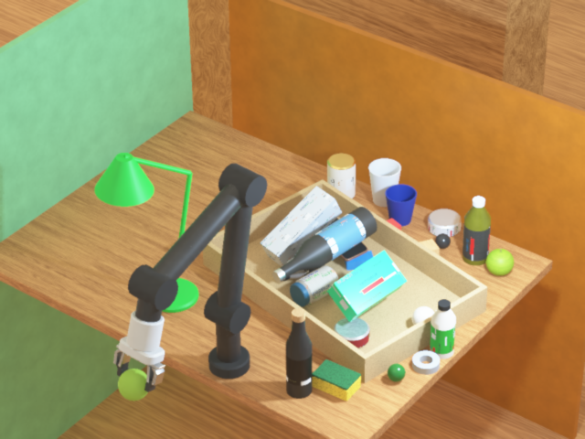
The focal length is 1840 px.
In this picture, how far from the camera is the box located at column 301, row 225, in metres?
Its depth is about 4.58 m.
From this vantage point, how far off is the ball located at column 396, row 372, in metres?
Approximately 4.23 m.
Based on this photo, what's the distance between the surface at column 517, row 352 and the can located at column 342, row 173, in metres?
About 0.81 m, straight-line.
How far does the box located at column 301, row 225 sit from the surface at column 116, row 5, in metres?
roughly 0.76 m
